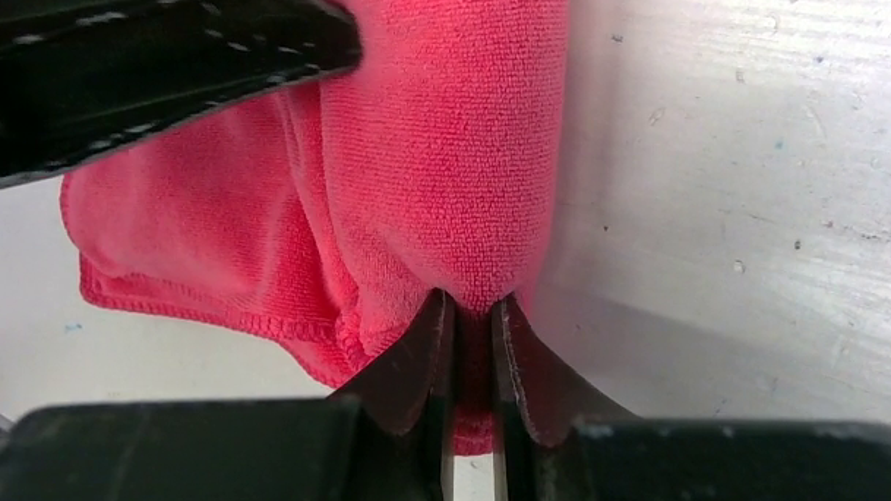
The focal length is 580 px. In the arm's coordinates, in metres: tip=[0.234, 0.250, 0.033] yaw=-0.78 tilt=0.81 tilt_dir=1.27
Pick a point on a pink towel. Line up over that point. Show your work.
Pink towel: pixel (297, 219)
Going straight down, the gripper lands at: (510, 282)
Offset right in the image ≈ -0.057 m
Offset up in the image ≈ 0.018 m
Image right, in the arm's axes = (cos(yaw), sin(yaw)) = (cos(-0.78), sin(-0.78)) = (0.711, -0.703)
Image up, in the arm's axes = (-sin(yaw), cos(yaw)) = (0.703, 0.711)
Move = offset right · image right + offset up · image up = -0.057 · (0.711, -0.703) + 0.018 · (0.703, 0.711) = (-0.028, 0.053) m
Target = tip + move = (0.234, 0.250) + (-0.028, 0.053) = (0.206, 0.303) m
Distance to move = √((-0.028)² + 0.053²) = 0.060 m
Lined up already (within 0.02 m)? 0.060 ≥ 0.02, so no
